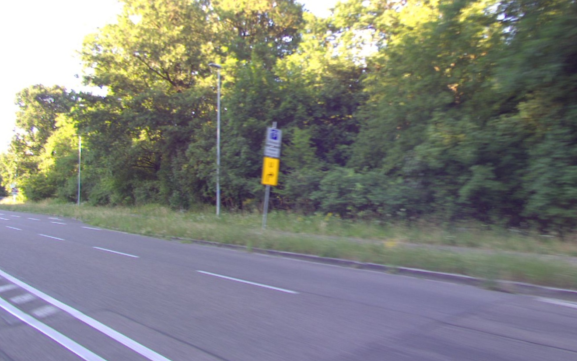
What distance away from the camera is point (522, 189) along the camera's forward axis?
14.4 m

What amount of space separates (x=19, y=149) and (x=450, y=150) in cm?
8411

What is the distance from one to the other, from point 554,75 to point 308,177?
11763mm

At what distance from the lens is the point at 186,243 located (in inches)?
625

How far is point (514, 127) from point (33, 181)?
74.3 m

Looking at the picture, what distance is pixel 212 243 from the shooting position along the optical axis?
1522 centimetres

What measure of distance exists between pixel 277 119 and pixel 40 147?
69599mm

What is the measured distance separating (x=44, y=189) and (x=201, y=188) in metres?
50.7

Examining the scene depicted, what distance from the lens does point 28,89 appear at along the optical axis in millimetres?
78691

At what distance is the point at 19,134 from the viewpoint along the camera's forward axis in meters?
78.4

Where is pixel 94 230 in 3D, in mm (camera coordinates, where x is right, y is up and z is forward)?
(-9282, -2366, 21900)

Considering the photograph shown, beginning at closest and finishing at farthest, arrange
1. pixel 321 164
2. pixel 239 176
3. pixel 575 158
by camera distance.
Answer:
pixel 575 158 < pixel 321 164 < pixel 239 176

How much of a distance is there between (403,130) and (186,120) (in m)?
16.1

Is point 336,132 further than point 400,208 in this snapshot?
Yes

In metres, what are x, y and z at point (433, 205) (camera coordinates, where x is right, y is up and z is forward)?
(5.38, -0.90, 15.75)

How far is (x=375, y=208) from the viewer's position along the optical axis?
57.6 ft

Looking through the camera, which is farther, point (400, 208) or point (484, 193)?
point (400, 208)

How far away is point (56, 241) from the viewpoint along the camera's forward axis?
15.5m

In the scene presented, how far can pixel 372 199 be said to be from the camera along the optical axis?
681 inches

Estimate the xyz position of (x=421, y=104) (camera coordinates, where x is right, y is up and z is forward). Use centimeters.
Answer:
(547, 301, 1750)

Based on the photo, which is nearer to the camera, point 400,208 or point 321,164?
point 400,208

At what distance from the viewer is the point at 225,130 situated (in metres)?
25.8

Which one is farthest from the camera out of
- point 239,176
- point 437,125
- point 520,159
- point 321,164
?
point 239,176
